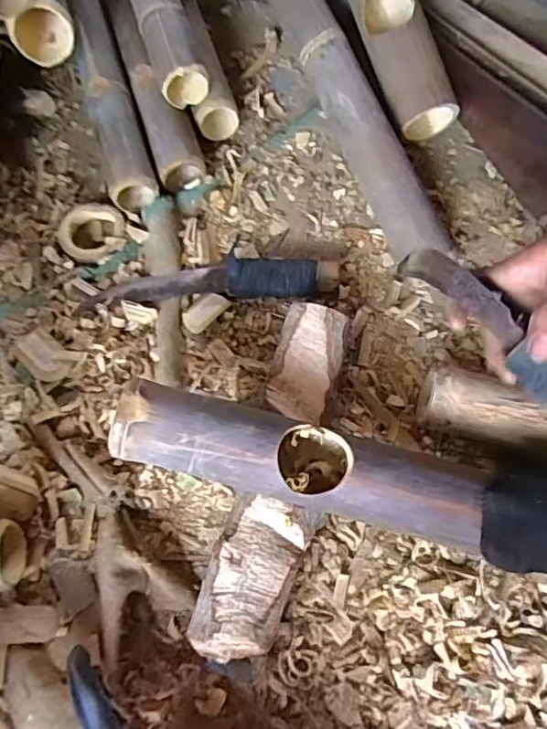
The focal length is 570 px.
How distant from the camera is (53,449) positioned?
0.571m

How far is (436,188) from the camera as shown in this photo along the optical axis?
702 millimetres

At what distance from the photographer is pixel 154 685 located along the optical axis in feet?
1.638

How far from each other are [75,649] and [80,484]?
0.147 metres

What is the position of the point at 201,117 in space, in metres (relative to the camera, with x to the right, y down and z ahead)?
(-0.088, -0.304, 0.695)

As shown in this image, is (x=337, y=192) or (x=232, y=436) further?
(x=337, y=192)

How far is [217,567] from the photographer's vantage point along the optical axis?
492mm

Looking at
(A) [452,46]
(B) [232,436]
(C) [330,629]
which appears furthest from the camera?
(A) [452,46]

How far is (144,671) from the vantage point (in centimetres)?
50.2

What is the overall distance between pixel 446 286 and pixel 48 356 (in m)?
0.404

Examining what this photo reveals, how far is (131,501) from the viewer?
553mm

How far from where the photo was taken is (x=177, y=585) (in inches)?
20.50

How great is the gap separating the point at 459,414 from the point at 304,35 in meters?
0.489

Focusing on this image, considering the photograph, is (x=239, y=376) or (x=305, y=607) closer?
(x=305, y=607)

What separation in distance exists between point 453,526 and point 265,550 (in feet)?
0.528

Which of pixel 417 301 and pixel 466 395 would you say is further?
pixel 417 301

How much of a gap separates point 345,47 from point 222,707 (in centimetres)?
70.5

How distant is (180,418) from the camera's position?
46.6 centimetres

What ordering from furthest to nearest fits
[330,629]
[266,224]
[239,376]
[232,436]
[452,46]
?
[452,46]
[266,224]
[239,376]
[330,629]
[232,436]

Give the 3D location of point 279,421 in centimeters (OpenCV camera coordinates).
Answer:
(0.5, 4.9, 48.8)

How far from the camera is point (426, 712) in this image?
0.491m

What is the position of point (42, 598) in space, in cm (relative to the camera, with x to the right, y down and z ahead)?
(-21.5, 21.8, 52.7)

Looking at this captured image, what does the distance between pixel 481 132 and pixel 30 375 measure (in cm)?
61.5
